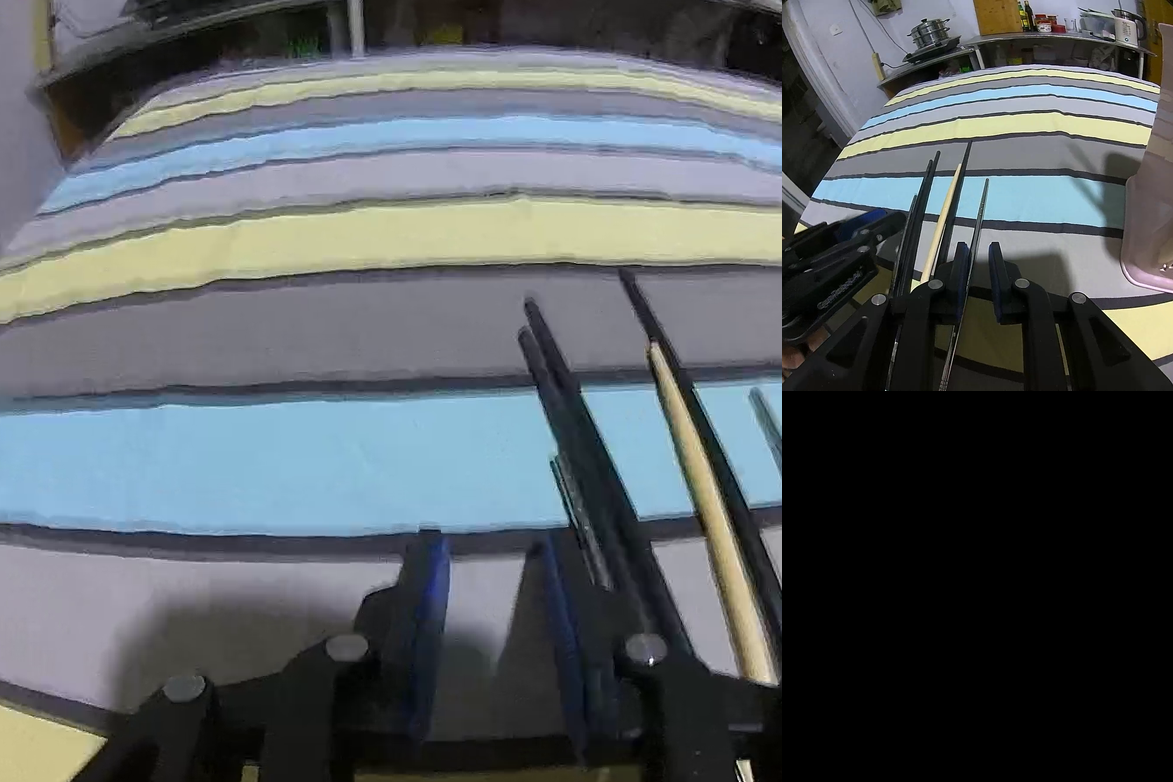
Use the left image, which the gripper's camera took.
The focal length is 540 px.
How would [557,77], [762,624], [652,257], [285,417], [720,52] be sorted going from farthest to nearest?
[720,52]
[557,77]
[652,257]
[285,417]
[762,624]

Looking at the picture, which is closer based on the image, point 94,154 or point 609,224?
point 609,224

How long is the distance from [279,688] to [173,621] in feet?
0.218

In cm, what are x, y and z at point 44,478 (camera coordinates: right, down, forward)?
(-12.1, 2.8, 15.6)

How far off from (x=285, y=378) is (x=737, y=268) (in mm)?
174

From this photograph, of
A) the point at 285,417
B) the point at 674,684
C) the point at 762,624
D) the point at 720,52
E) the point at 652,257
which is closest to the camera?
the point at 674,684

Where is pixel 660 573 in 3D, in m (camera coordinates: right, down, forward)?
(0.064, 0.045, 0.113)

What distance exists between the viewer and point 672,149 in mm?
244

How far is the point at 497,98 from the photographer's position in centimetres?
30.1

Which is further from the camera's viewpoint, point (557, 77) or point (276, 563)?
point (557, 77)

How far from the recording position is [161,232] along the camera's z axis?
9.38 inches

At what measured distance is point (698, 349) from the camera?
0.155 metres

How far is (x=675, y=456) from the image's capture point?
13.3cm

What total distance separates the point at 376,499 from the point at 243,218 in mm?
157

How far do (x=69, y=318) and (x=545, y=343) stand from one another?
198 millimetres

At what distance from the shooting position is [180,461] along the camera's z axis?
154mm

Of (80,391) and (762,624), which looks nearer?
(762,624)

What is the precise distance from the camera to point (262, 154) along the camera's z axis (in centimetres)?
27.8

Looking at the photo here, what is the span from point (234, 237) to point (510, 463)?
0.517 ft

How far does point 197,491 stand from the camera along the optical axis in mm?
147

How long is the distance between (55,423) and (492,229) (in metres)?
0.183

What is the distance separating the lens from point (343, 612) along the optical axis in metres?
0.121

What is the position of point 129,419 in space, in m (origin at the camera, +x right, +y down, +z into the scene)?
(-0.089, 0.009, 0.167)
